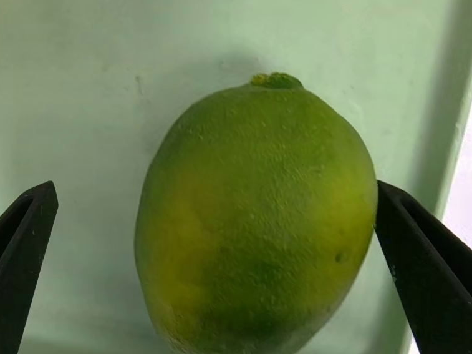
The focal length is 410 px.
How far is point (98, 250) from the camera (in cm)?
15.9
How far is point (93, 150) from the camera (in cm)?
15.3
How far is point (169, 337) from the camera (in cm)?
10.8
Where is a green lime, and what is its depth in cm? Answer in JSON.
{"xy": [253, 228], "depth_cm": 8.7}
